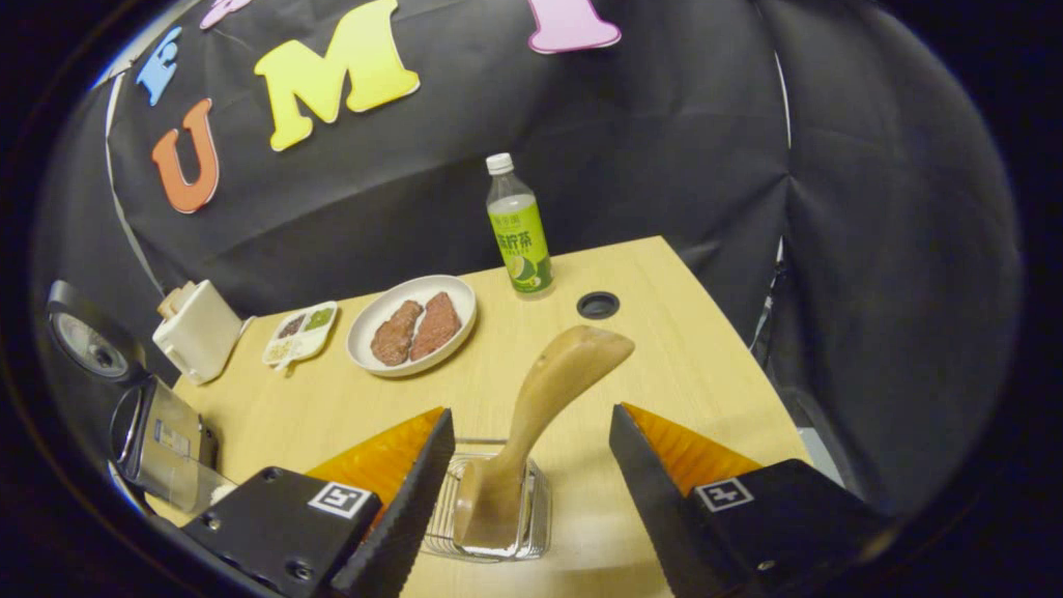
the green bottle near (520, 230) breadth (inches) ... 2.4
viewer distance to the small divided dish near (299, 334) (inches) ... 19.8
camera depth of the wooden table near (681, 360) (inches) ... 11.6
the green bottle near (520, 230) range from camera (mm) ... 389
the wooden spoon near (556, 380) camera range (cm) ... 11.9
